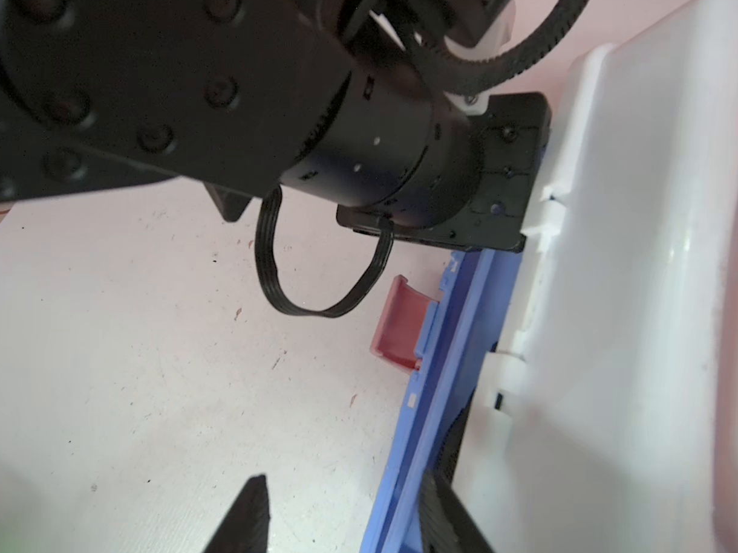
[INFO] Image vertical correction to aim the fingers at the white lid: Up
[INFO] left or right from the jaws to the pink-red latch: Right
[INFO] the white lid lateral position vs fingertips: Right by 82 millimeters
[INFO] fingers to the white lid forward along the tool axis: 35 millimeters
[INFO] forward distance from fingertips along the tool axis to the pink-red latch: 134 millimeters
